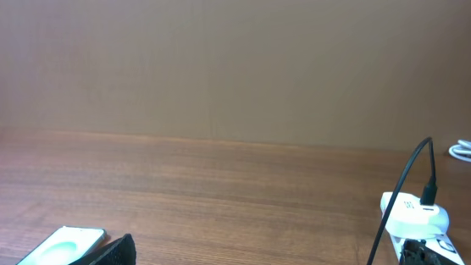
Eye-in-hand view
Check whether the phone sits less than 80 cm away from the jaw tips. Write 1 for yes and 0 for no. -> 1
